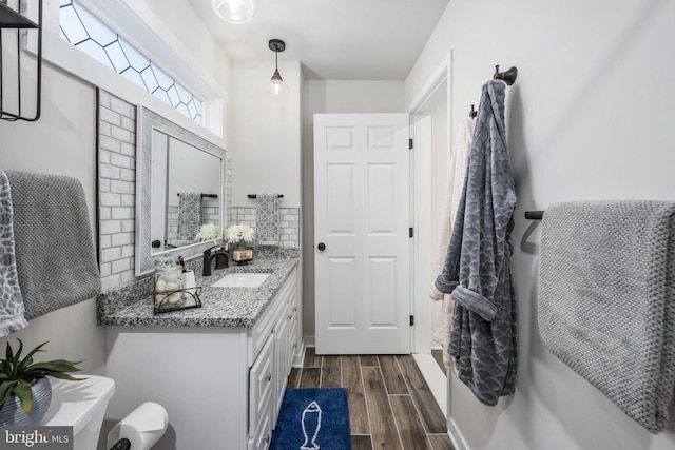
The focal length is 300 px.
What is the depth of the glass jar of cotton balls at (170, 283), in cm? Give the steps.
Edges: (169, 256), (169, 308)
True size ≈ 22.7 cm
Size in pixels = 308 - 256 = 52 px
Depth = focal length · true size / size in pixels = 300 · 22.7 / 52 = 131.0 cm
